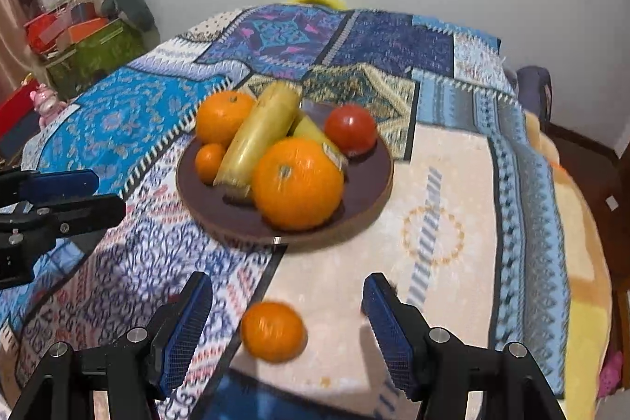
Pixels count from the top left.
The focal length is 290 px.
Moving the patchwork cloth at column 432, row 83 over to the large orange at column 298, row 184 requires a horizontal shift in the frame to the left.
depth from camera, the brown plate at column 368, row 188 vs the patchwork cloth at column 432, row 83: closer
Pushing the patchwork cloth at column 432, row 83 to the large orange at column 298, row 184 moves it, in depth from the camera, closer
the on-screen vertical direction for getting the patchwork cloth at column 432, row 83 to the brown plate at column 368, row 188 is down
